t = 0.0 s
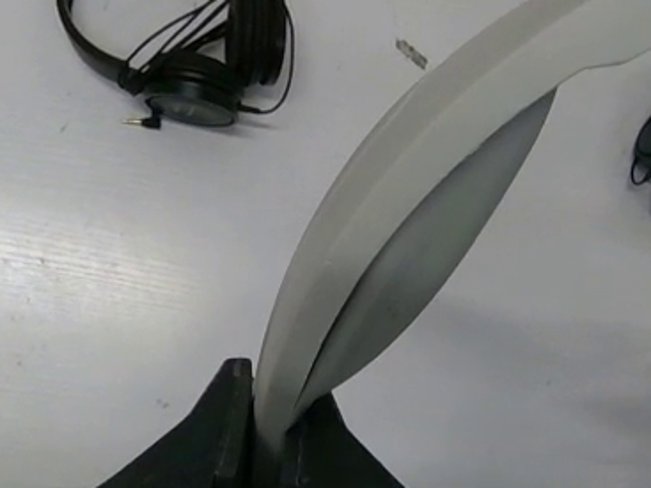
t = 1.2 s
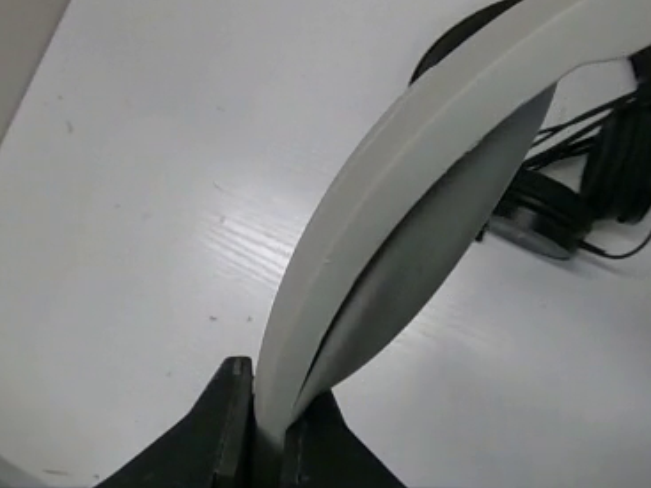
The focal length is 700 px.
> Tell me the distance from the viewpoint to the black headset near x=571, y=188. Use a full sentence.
From the viewpoint of this photo, the black headset near x=571, y=188 is 15.6 in away.
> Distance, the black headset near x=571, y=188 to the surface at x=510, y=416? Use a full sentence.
Taking depth into account, the black headset near x=571, y=188 and the surface at x=510, y=416 are 5.7 in apart.
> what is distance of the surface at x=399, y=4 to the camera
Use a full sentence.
The surface at x=399, y=4 has a depth from the camera of 19.5 in.
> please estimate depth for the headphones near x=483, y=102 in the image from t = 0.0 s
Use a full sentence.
The distance between the lens and the headphones near x=483, y=102 in the image from t = 0.0 s is 3.4 in.
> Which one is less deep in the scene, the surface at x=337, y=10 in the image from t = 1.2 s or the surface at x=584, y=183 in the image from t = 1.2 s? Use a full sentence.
Of the surface at x=337, y=10 in the image from t = 1.2 s and the surface at x=584, y=183 in the image from t = 1.2 s, the lower depth value goes to the surface at x=584, y=183 in the image from t = 1.2 s.
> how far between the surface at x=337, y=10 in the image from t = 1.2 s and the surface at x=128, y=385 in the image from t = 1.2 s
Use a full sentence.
A string stretched from the surface at x=337, y=10 in the image from t = 1.2 s to the surface at x=128, y=385 in the image from t = 1.2 s would measure 11.9 in.
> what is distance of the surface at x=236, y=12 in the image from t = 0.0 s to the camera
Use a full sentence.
From the lens, the surface at x=236, y=12 in the image from t = 0.0 s is about 19.2 in away.
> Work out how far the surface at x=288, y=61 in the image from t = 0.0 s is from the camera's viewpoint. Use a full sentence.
Seen from the camera, the surface at x=288, y=61 in the image from t = 0.0 s lies at a depth of 21.9 in.
